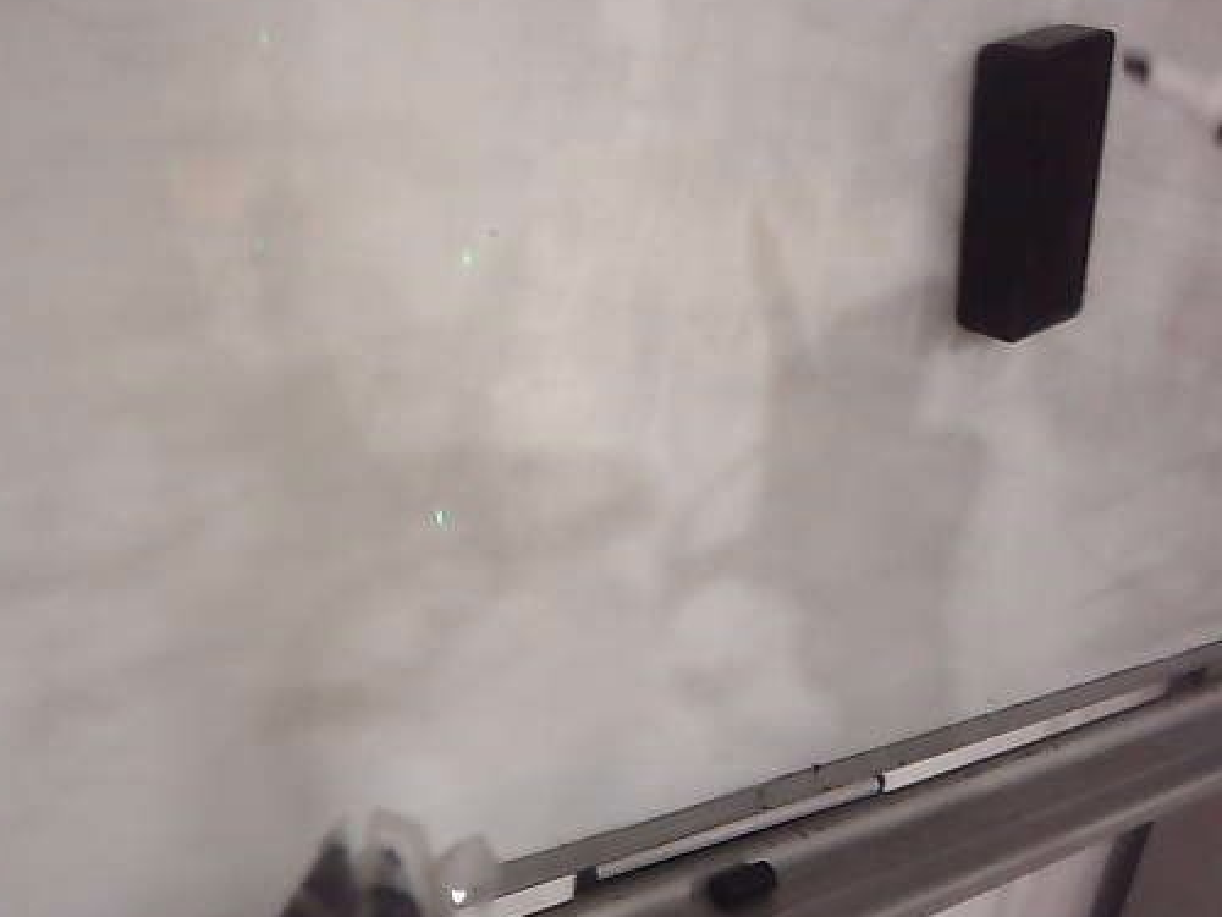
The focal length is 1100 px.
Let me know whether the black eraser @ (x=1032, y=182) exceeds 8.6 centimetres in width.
no
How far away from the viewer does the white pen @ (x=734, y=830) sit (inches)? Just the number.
22
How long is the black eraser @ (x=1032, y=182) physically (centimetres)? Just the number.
13
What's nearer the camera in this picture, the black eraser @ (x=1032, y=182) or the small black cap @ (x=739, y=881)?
black eraser
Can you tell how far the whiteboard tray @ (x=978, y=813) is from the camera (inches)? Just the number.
24
